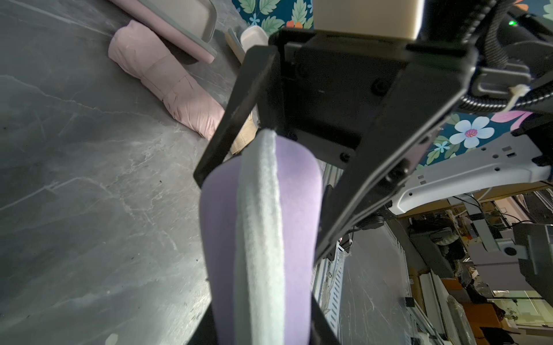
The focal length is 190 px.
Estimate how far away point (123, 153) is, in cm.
22.5
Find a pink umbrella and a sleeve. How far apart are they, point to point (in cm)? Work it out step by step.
Pink umbrella: pixel (168, 80), depth ≈ 25.3 cm
Sleeve: pixel (196, 106), depth ≈ 27.5 cm
Difference across the image ≈ 3.7 cm
Depth difference = 27.5 - 25.3 = 2.2 cm
Distance = √(difference across the image² + depth difference²) = √(3.7² + 2.2²) = 4.3 cm
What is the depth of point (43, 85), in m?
0.194
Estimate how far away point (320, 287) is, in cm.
38.6
